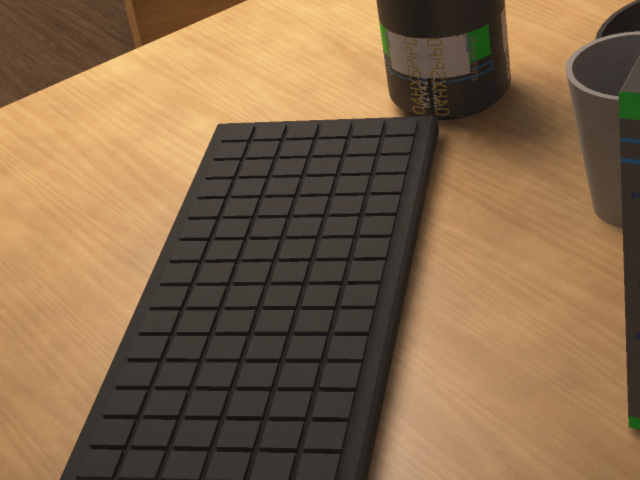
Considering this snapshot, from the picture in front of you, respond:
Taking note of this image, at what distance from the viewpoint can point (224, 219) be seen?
73.7 cm

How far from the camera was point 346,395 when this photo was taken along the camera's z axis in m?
0.610

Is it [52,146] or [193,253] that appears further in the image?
[52,146]

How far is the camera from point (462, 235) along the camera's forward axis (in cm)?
72.3

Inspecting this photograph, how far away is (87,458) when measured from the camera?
23.69 inches

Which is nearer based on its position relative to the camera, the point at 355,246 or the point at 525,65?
the point at 355,246

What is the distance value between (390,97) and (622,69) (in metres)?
0.167

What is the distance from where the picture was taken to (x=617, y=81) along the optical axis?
2.340 ft

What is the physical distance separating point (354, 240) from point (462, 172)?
0.094 m

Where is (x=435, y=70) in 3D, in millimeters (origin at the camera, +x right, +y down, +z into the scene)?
(65, -95, 794)

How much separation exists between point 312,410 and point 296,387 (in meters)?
0.015

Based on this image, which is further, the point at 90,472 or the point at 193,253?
the point at 193,253

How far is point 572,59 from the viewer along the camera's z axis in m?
0.691

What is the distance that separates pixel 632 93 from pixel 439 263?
8.79 inches

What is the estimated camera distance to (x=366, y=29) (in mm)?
928

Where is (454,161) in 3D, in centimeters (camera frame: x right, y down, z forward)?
(7.4, -4.3, 78.1)

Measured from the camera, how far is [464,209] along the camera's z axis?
742mm
